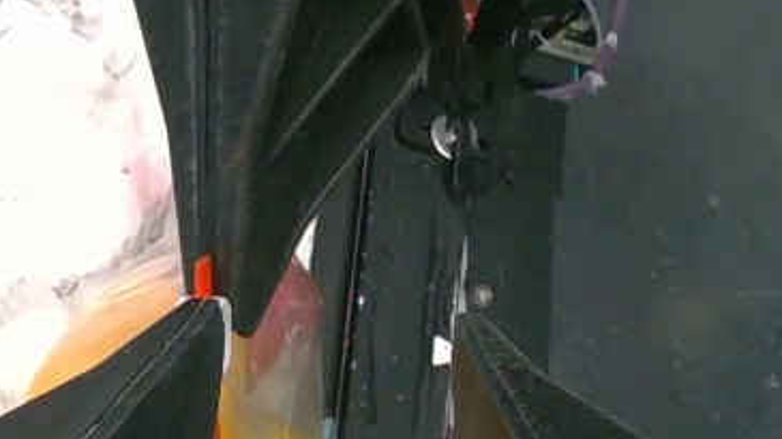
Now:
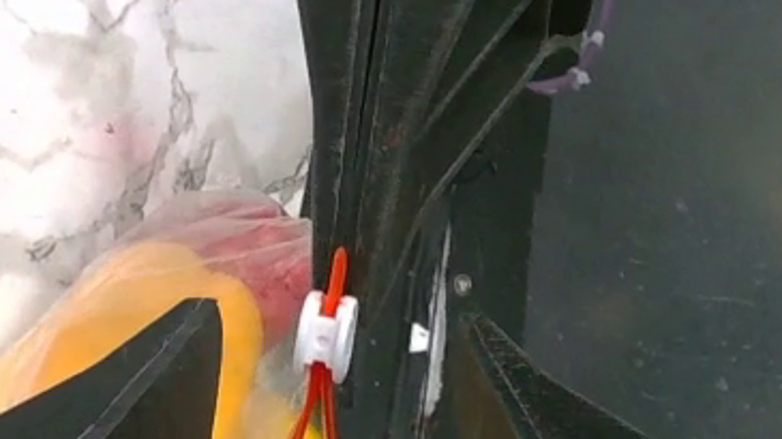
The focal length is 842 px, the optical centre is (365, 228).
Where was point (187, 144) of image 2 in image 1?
hidden
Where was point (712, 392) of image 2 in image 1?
[761, 390]
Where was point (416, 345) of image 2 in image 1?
[440, 358]
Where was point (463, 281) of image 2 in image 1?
[484, 292]
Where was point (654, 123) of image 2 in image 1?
[680, 119]
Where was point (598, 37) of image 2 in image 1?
[612, 38]
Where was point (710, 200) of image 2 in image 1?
[746, 193]
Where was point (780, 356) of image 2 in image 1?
out of view
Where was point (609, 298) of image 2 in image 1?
[641, 300]
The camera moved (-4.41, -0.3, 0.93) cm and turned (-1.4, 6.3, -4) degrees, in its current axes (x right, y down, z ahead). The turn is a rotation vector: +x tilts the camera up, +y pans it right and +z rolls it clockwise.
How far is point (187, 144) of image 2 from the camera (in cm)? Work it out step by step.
Match in image 1: hidden, so can't triangulate
Depth ≈ 43.0 cm
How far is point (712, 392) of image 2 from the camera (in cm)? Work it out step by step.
Match in image 1: (761, 390)
Lens distortion: small
With the camera's turn undone = (761, 390) rotated by (1.4, -6.3, 4) degrees = (641, 385)
Shift in x = 641 − 712 = -71 px
Pixels from centre = 641 − 365 = 276 px
Depth = (focal length × move right − pixels from centre × move ahead) / shift = (842 × (-4.41) − 276 × 0.93) / (-71) = (-3713.22 − 256.68) / (-71) = -3969.9 / (-71) = 55.9 cm
